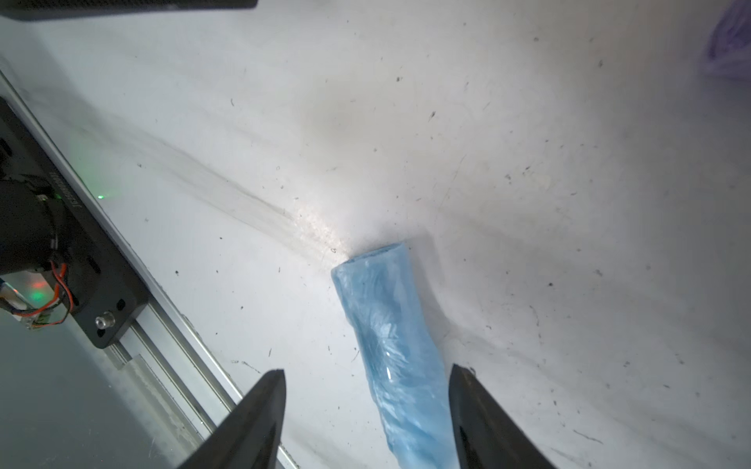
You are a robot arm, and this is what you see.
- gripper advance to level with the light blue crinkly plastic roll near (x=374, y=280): 0.033 metres
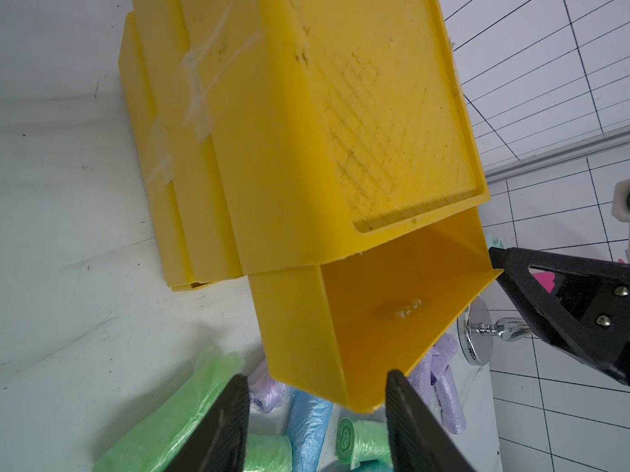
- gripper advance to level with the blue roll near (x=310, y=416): 0.119 metres
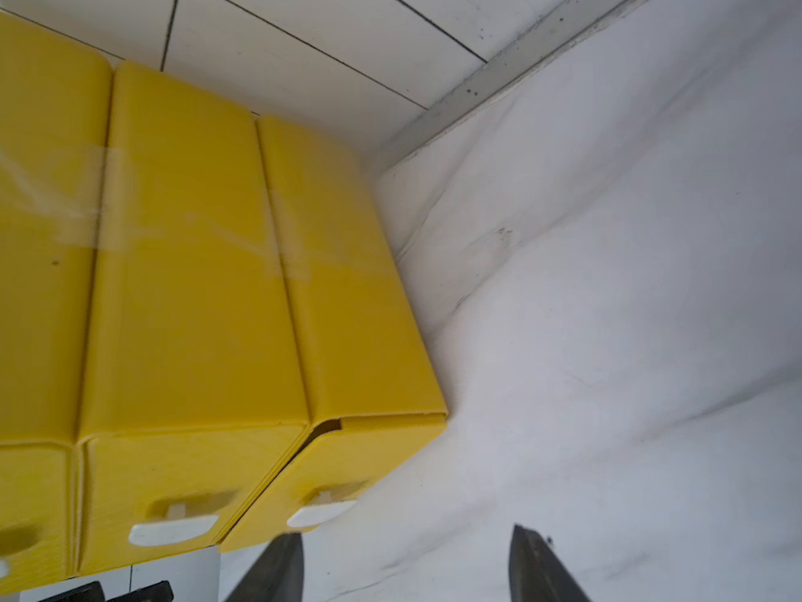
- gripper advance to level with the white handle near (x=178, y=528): 0.068 metres
